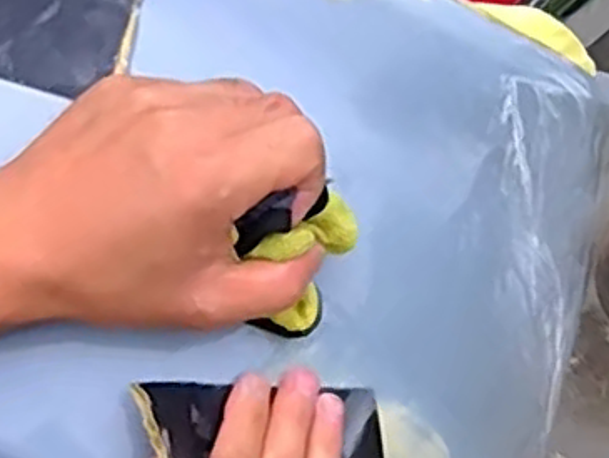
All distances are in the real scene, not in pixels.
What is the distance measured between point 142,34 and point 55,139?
87mm

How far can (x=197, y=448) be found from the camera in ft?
1.203

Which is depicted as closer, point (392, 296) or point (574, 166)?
point (392, 296)

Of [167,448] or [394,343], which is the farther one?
[394,343]

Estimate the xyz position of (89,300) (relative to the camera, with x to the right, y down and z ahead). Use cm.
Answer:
(-7.4, 2.5, 33.8)

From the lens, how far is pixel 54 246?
0.325m

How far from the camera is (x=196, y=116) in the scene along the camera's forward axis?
334 millimetres

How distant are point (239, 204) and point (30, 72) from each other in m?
0.125

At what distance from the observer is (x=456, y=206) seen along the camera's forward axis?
0.466 m

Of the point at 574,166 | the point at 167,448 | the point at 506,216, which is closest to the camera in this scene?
the point at 167,448

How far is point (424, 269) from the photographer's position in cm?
48.4

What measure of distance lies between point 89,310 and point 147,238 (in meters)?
0.038

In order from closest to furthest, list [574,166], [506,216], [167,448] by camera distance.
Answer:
[167,448], [506,216], [574,166]

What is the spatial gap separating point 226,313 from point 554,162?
0.812ft

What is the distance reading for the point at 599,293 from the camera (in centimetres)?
140.4

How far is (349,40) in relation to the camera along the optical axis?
0.429m

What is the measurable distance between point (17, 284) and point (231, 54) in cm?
14.9

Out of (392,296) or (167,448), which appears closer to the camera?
(167,448)

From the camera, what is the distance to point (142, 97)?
1.121ft

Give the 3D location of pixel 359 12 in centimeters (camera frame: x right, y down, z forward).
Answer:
(2.6, -9.7, 42.8)

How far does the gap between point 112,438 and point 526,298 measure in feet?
0.859

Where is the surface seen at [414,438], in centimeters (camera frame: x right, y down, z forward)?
(5.2, 9.9, 43.7)

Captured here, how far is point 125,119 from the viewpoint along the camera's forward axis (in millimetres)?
337
